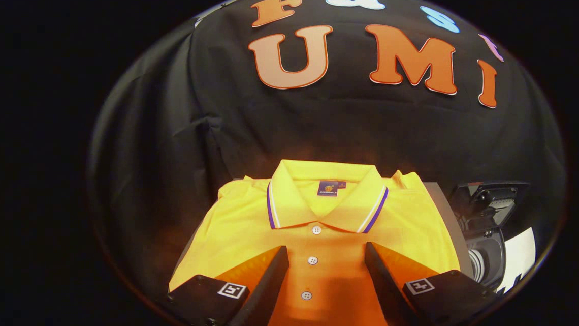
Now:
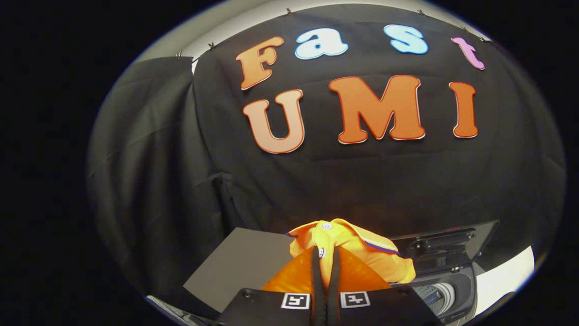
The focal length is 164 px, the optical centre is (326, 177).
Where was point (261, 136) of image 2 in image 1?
[268, 70]
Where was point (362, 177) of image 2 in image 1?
[388, 123]
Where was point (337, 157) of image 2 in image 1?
[362, 97]
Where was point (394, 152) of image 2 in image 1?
[426, 102]
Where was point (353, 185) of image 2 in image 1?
[376, 132]
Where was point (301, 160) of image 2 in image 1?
[316, 98]
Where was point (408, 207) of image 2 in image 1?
[428, 166]
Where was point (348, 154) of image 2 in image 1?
[376, 95]
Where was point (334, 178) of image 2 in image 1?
[356, 121]
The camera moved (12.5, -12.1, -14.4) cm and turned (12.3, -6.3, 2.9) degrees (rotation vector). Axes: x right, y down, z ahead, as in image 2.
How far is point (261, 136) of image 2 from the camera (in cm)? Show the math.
Same point in image 1: (268, 70)
Lens distortion: too large to triangulate
Depth by eye ≈ 69.2 cm
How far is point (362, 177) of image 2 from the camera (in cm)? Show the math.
Same point in image 1: (388, 123)
Lens distortion: too large to triangulate
Depth by eye ≈ 69.9 cm
